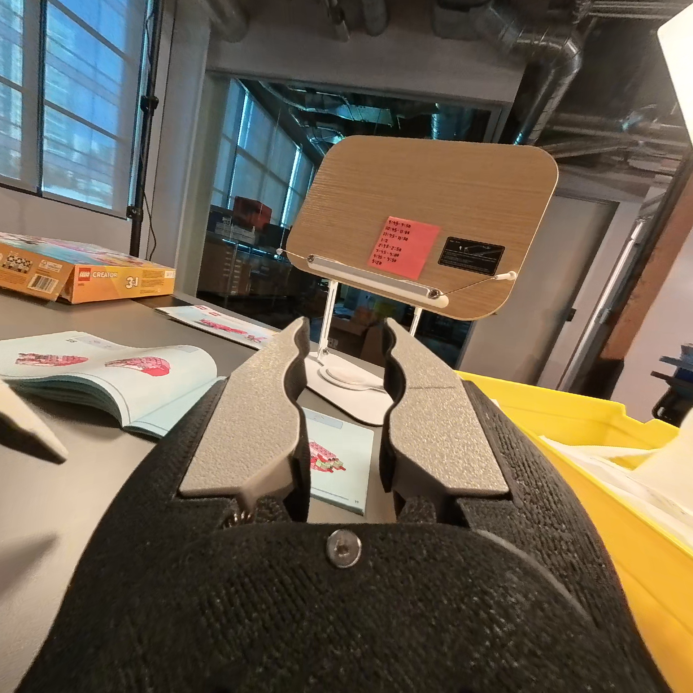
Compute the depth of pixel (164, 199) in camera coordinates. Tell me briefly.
Close to 10.4ft.
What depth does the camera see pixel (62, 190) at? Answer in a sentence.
The depth is 8.4ft.
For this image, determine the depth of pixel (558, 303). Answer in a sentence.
Pixel (558, 303) sits about 11.5ft away.
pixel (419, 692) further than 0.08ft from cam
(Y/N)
Y
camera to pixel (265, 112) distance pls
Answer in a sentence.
Pixel (265, 112) sits about 14.0ft away.
